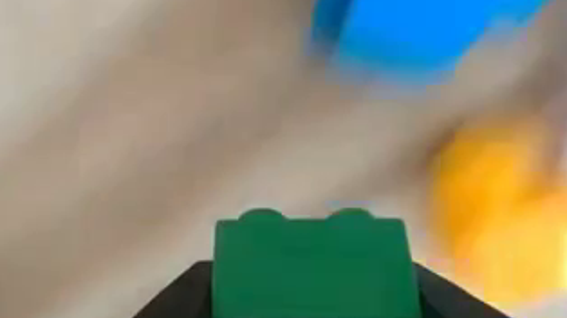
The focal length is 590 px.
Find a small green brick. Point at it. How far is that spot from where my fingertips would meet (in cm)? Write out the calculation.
Where the fingertips would meet: pixel (310, 286), depth ≈ 11.0 cm
Small green brick: pixel (315, 277), depth ≈ 8.6 cm
Ahead = object depth - fingertip depth = 8.6 - 11.0 = -2.4 cm
Right of the fingertips ≈ -0.2 cm
Down from the fingertips ≈ -0.5 cm
Distance = sqrt(ahead^2 + right^2 + down^2) = sqrt((-2.4)^2 + (-0.2)^2 + (-0.5)^2) = 2.5 cm
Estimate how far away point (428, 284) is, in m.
0.091
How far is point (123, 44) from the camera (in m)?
0.173
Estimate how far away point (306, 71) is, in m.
0.185
